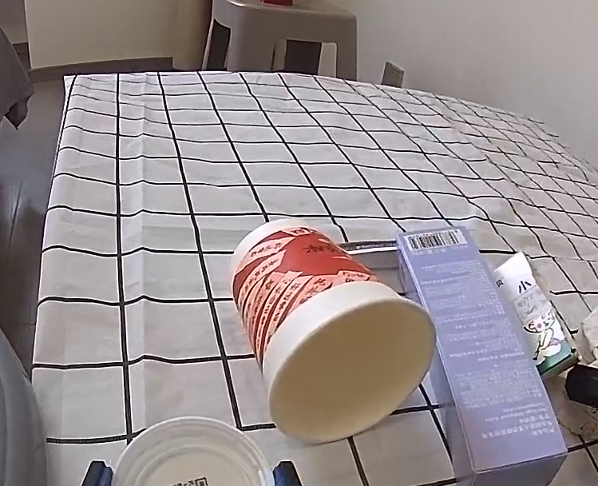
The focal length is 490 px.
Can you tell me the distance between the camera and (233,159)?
378 millimetres

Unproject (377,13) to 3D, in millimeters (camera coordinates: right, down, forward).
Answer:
(264, -701, 1367)

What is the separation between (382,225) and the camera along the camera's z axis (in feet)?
1.107

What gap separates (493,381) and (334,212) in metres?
0.175

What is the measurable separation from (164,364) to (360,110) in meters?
0.400

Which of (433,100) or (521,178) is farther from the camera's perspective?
(433,100)

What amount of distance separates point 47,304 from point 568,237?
41.8cm

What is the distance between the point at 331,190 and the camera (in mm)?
363

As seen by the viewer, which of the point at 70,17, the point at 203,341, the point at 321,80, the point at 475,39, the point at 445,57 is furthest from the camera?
the point at 70,17

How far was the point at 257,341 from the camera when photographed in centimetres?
18.3

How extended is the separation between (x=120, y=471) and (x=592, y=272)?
0.399 meters

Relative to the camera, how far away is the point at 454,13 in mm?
1053

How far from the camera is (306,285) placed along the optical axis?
0.176 meters

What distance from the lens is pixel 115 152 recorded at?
1.145ft

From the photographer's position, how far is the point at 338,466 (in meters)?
0.183

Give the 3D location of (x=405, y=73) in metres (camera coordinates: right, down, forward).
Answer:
(0.304, -0.471, 1.283)

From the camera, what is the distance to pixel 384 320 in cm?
16.7

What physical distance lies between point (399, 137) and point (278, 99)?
13.2 cm

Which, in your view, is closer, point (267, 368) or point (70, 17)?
point (267, 368)

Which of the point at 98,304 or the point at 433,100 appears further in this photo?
the point at 433,100

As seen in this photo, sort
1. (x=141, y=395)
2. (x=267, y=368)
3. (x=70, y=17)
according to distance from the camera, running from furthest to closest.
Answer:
(x=70, y=17), (x=141, y=395), (x=267, y=368)

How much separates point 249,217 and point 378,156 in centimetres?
17.3

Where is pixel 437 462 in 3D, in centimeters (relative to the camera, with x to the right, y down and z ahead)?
(6.4, 9.0, 19.4)
